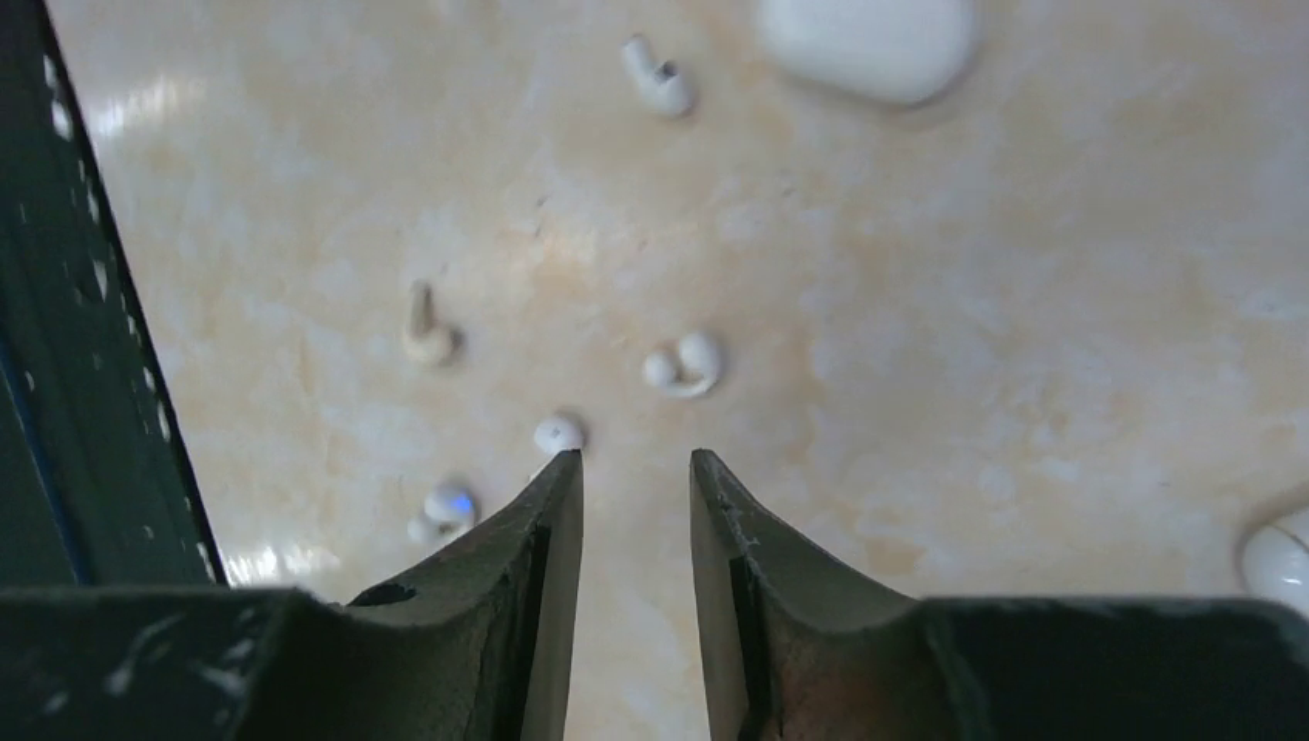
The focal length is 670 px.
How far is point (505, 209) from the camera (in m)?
0.25
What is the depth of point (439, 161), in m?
0.25
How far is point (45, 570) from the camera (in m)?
0.29
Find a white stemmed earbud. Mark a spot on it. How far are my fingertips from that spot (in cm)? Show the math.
Where the fingertips would meet: at (637, 467), depth: about 14.9 cm
White stemmed earbud: at (661, 84), depth: about 23.2 cm
Ahead = object depth - fingertip depth = 23.2 - 14.9 = 8.3 cm
Right of the fingertips: about 0.6 cm
Down from the fingertips: about -12.2 cm
Total distance = sqrt(ahead^2 + right^2 + down^2) = sqrt(8.3^2 + 0.6^2 + (-12.2)^2) = 14.8 cm
